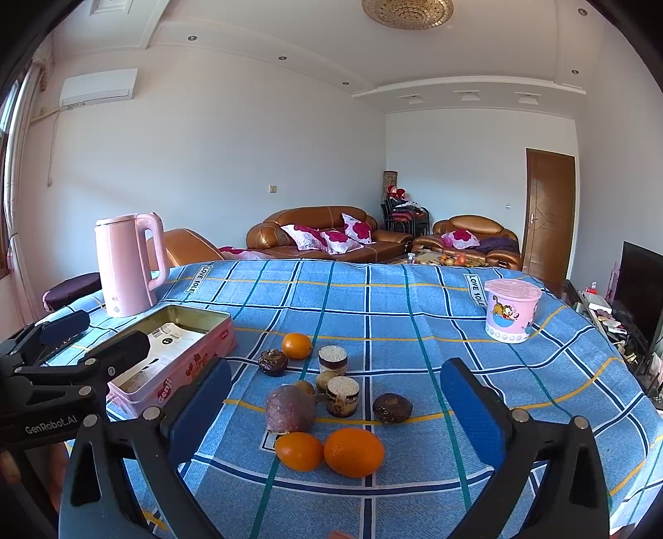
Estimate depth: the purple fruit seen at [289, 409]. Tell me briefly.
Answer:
Looks like 19.1cm.
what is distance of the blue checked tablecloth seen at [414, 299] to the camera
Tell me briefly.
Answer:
Roughly 46.7cm from the viewpoint.
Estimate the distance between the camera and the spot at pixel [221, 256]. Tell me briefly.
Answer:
Somewhere near 127.8cm.
